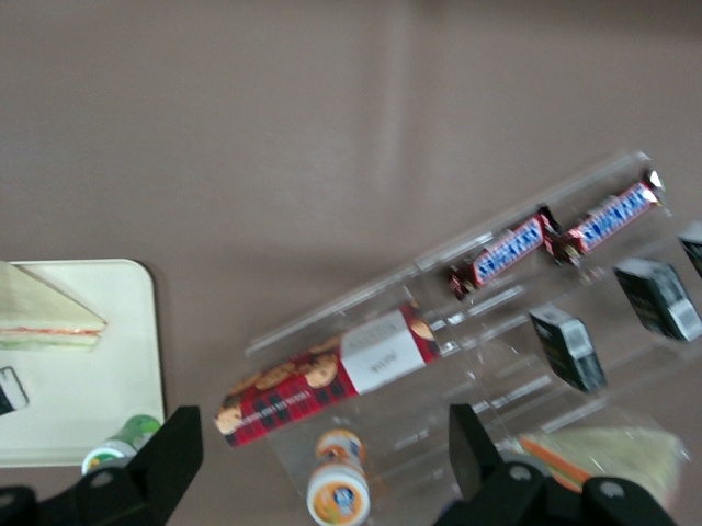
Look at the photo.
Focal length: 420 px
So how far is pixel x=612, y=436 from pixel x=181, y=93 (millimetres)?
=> 577
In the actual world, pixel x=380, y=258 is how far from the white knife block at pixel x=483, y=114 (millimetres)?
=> Not in the image
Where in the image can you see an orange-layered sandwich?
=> x=592, y=452
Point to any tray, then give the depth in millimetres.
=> x=104, y=378, 538 millimetres
